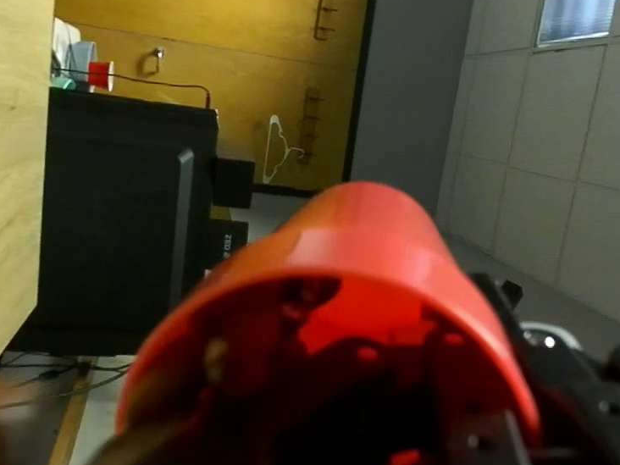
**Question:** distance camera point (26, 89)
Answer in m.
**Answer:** 0.67m

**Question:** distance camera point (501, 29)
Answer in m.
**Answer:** 2.45m

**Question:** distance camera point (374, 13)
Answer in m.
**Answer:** 2.75m

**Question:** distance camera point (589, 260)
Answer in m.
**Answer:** 1.90m

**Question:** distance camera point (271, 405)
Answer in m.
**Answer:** 0.10m

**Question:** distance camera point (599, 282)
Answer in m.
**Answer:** 1.86m

